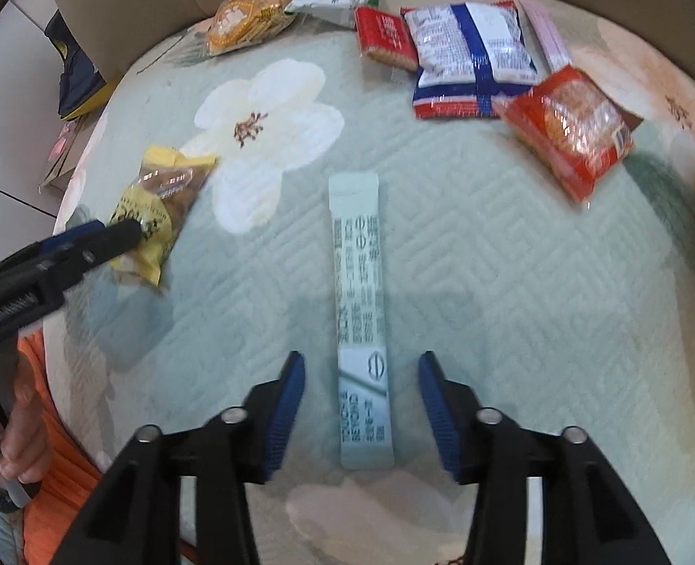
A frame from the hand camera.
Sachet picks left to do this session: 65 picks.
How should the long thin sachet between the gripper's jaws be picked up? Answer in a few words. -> Gently, across its narrow sides.
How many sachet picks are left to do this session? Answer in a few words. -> 65 picks
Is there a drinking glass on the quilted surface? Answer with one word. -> No
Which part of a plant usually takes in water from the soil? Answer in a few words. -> The roots
What distance separates point x=266, y=258 from the long pale-green stick sachet at x=360, y=314? Tell me briefly. -> approx 60 mm
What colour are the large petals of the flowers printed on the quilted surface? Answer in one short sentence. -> The petals are a creamy white.
